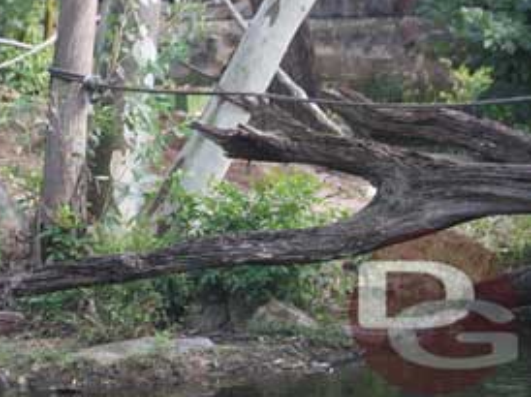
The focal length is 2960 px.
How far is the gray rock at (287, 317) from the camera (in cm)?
1503.1
